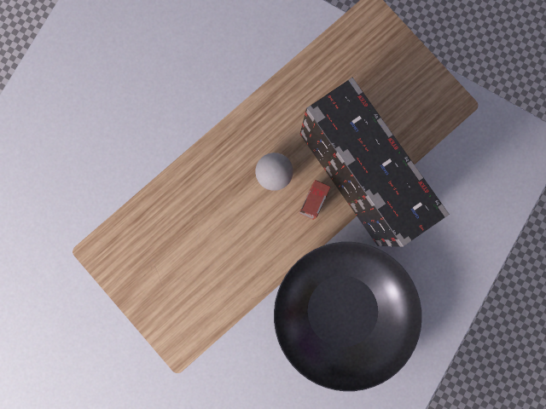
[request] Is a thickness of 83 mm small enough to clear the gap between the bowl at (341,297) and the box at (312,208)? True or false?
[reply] false
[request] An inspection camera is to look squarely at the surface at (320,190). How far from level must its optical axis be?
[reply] 90 deg
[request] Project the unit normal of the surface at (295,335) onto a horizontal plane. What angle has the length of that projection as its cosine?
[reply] 56 deg
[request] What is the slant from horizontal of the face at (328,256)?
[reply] 41 deg
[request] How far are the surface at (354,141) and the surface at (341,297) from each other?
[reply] 264 mm
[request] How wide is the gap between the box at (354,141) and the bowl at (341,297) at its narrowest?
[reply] 7 mm
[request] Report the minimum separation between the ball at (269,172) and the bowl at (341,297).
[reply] 103 mm
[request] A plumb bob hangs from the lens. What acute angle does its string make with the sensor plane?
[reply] 86 deg
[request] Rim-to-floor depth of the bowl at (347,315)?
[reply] 53 mm
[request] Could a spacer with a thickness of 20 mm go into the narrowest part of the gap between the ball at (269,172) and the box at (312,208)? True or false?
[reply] true
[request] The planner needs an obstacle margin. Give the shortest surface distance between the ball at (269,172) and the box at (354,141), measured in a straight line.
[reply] 40 mm
